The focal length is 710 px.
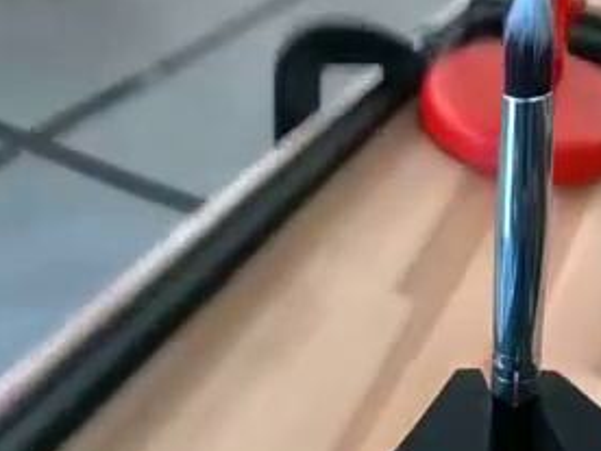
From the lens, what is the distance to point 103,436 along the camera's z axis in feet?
0.936

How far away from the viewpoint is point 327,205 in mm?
403

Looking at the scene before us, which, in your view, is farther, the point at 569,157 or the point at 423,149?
the point at 423,149

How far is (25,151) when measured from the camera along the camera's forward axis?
80.06 inches

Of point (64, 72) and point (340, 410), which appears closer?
point (340, 410)

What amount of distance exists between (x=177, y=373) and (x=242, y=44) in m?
2.385

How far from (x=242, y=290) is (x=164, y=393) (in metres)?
0.067

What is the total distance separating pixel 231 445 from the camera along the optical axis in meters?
0.280

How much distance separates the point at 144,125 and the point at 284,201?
1.823 m

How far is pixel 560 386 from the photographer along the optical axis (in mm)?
93

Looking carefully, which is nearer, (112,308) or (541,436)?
(541,436)

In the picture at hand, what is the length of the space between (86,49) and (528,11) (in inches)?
103.04

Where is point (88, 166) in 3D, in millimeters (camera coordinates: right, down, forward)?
(-524, -144, 1976)

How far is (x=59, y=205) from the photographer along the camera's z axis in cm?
183.6

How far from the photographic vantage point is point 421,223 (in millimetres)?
390

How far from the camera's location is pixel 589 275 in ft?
1.160

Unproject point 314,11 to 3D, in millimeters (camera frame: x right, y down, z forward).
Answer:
(70, -817, 2843)

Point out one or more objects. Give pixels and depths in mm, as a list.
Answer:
- silvery-handled brush (517,194): 84 mm
